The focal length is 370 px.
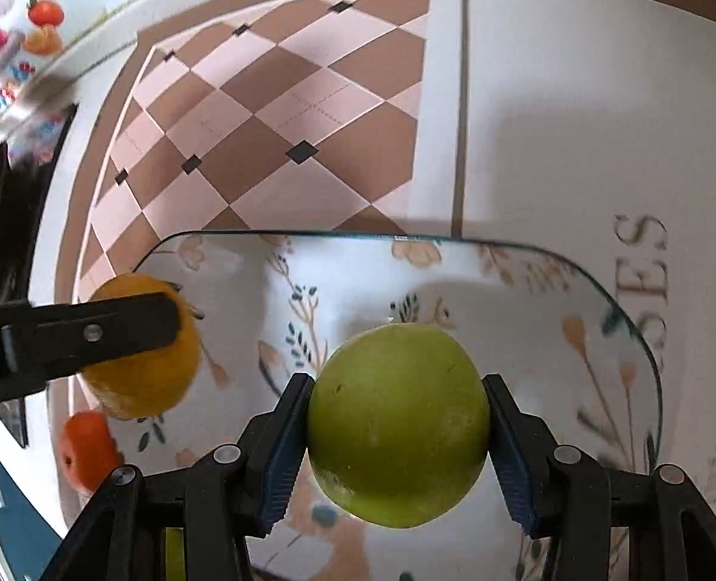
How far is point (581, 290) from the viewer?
116 mm

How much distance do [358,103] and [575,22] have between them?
14.5 centimetres

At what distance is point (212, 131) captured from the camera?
0.216 metres

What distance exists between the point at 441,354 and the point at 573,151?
126 millimetres

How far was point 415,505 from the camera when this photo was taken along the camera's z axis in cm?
8.8

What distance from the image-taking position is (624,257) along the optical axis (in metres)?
0.135

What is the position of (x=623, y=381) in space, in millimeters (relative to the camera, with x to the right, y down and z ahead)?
(97, 35, 110)

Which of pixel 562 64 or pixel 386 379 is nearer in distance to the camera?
pixel 386 379

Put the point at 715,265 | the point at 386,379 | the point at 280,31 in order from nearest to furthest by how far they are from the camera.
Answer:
the point at 386,379 → the point at 715,265 → the point at 280,31

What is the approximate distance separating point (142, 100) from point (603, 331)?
0.362 m

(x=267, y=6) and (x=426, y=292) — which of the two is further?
(x=267, y=6)

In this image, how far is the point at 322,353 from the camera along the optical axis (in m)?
0.164

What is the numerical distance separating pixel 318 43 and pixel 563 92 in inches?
5.99

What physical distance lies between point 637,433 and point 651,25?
24.3 cm

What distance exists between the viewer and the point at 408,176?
0.171 metres

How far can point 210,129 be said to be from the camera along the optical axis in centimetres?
21.7

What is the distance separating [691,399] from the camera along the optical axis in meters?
0.115

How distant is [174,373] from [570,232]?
0.173 m

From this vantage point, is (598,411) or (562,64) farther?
(562,64)

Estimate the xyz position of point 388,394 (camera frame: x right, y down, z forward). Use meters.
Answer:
(0.007, 0.026, 0.091)

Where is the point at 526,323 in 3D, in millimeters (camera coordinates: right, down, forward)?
(65, 13, 133)

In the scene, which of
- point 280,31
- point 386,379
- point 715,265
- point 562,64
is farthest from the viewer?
point 280,31

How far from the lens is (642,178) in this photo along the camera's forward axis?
0.441ft
